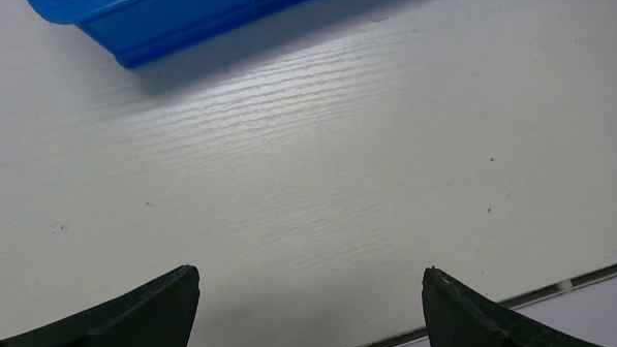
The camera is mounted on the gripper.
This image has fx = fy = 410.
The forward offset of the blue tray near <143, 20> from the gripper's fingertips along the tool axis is 13.3 centimetres.
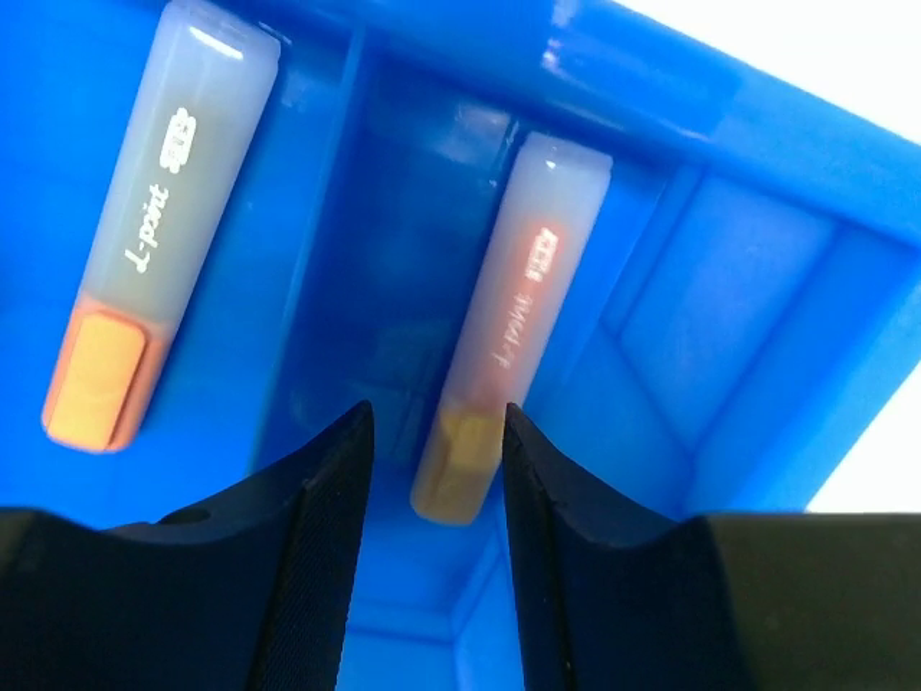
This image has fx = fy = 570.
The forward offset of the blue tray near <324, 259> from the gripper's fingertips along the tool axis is 2.9 centimetres.
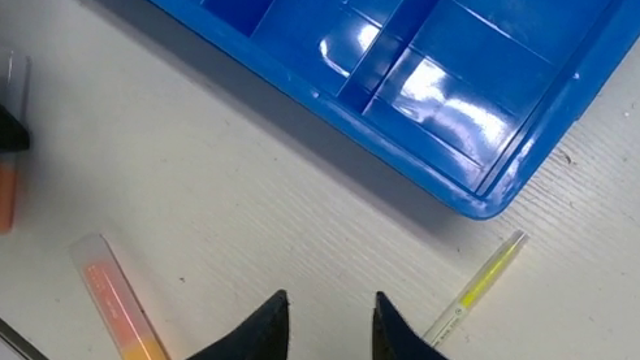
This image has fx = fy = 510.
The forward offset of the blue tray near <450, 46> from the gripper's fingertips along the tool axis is 18.5 centimetres.
